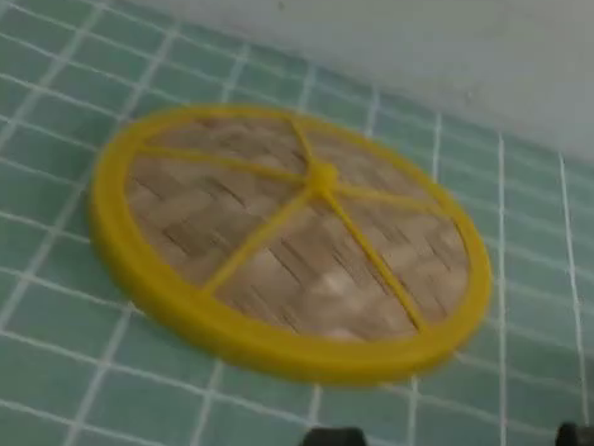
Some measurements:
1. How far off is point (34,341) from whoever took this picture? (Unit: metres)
Roughly 0.529 metres
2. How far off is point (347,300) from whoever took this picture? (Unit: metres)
Roughly 0.582 metres
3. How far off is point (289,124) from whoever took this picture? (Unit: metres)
Roughly 0.686 metres
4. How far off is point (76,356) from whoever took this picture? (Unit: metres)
Roughly 0.528 metres
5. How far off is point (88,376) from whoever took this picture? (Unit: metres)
Roughly 0.520 metres
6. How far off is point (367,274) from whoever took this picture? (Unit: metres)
Roughly 0.600 metres
